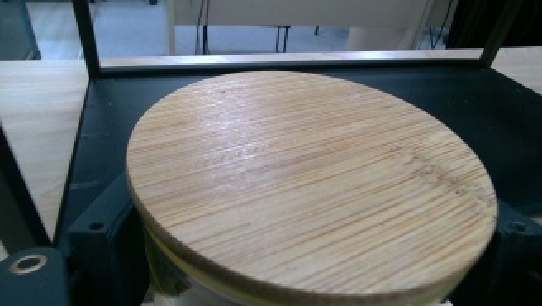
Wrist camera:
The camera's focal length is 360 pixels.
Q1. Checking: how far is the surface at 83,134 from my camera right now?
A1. about 8.5 inches

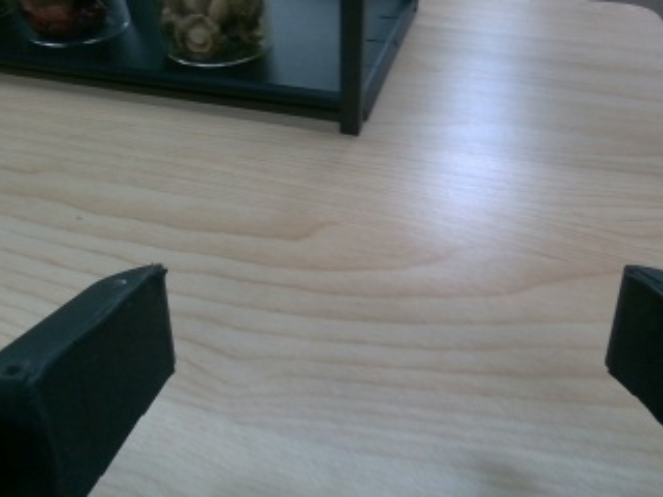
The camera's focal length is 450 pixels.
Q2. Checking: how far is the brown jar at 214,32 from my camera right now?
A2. about 9.8 inches

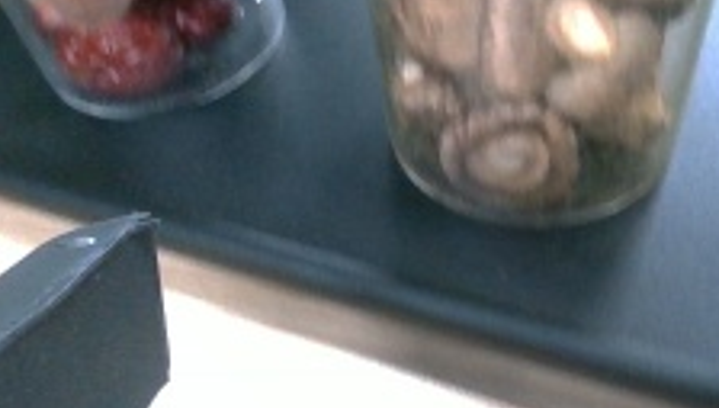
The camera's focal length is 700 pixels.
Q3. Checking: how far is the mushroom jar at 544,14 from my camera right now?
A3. about 4.2 inches

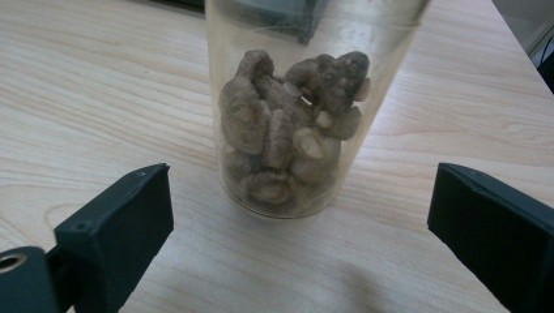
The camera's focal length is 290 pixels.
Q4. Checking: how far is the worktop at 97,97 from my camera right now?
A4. about 6.7 inches

